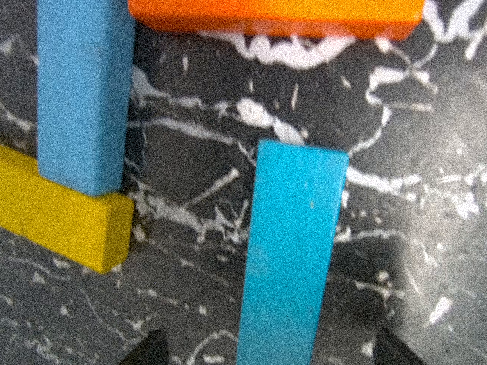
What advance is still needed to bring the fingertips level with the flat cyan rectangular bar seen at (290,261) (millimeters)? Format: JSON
{"answer_mm": 6}

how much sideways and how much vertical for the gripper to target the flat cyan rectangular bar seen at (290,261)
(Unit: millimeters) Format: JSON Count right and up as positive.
{"right_mm": 6, "up_mm": 31}

